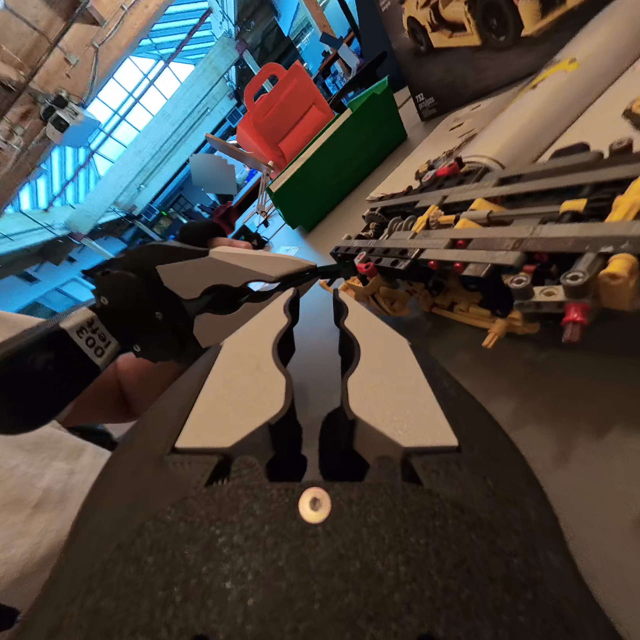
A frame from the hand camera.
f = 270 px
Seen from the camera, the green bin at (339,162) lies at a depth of 0.502 m.
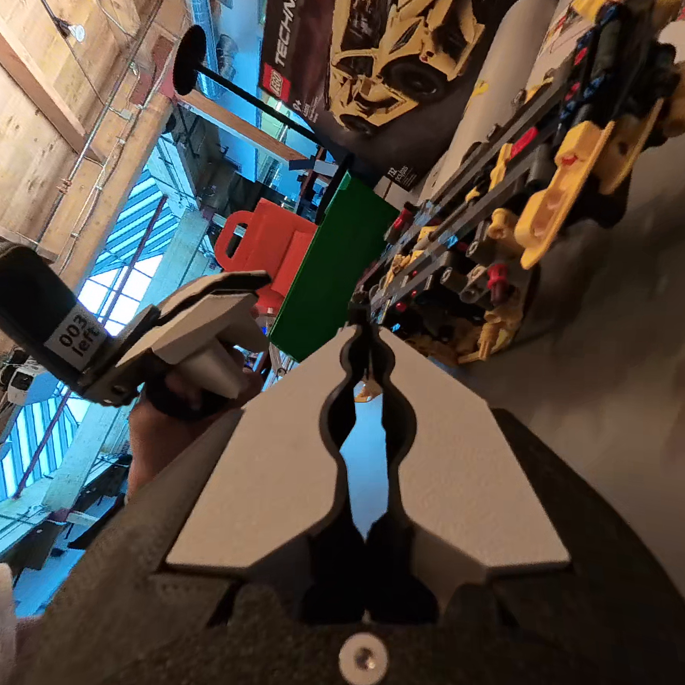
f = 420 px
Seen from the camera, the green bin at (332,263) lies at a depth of 0.638 m.
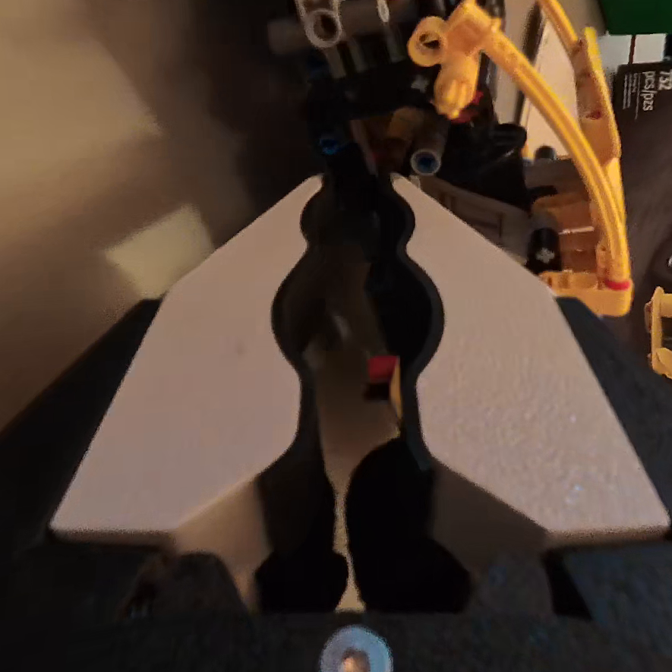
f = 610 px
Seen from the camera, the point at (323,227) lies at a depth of 0.119 m.
